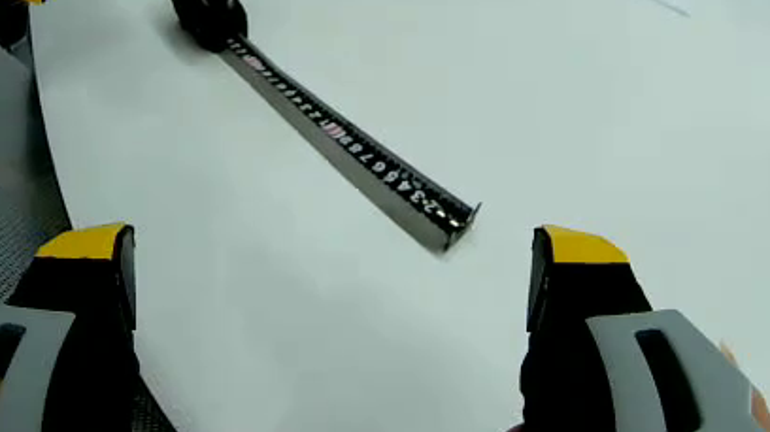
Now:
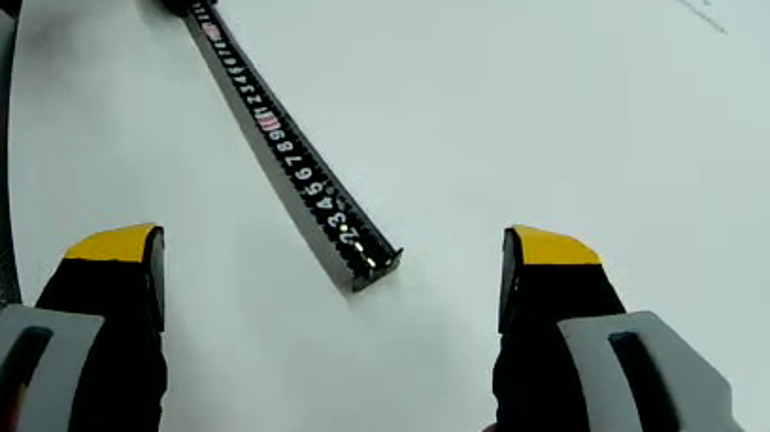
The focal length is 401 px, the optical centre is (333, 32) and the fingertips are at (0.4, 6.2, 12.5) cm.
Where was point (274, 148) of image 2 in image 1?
[348, 150]
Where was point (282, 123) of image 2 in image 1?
[346, 130]
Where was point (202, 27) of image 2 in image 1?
[244, 59]
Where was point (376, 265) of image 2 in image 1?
[458, 224]
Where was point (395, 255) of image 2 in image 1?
[472, 212]
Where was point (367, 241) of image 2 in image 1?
[447, 207]
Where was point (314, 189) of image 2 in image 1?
[391, 177]
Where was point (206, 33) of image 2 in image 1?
[249, 64]
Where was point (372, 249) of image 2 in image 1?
[453, 213]
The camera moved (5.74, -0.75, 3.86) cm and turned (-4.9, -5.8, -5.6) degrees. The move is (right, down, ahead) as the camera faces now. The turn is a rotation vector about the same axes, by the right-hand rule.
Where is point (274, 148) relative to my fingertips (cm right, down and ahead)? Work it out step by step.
Match in image 1: (348, 150)
Lens distortion: small
Without the rotation = (348, 150) rotated by (4.9, 5.8, 5.6) degrees = (378, 117)
Disparity in x = 378 - 274 = 104 px
Pixels from centre = 378 - 333 = 45 px
Depth = (focal length * move right - pixels from centre * move ahead) / disparity = (401 * 5.74 - 45 * 3.86) / 104 = (2301.74 - 173.7) / 104 = 2128.04 / 104 = 20.5 cm
Right of the camera: about -3.1 cm
Down from the camera: about 6.1 cm
From the fingertips = (right, down, depth) - fingertips = (-3.1, 6.1, 20.5) - (0.4, 6.2, 12.5) = (-3.5, -0.1, 8.0) cm
Between the fingers? no
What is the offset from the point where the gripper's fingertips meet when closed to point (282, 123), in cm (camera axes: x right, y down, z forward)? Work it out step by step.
Match in image 1: (346, 130)
Lens distortion: small
Without the rotation = (346, 130) rotated by (4.9, 5.8, 5.6) degrees = (378, 98)
Disparity in x = 378 - 282 = 96 px
Pixels from centre = 378 - 333 = 45 px
Depth = (focal length * move right - pixels from centre * move ahead) / disparity = (401 * 5.74 - 45 * 3.86) / 96 = (2301.74 - 173.7) / 96 = 2128.04 / 96 = 22.2 cm
Right of the camera: about -2.9 cm
Down from the camera: about 5.2 cm
From the fingertips = (right, down, depth) - fingertips = (-2.9, 5.2, 22.2) - (0.4, 6.2, 12.5) = (-3.3, -1.0, 9.7) cm
Between the fingers? no
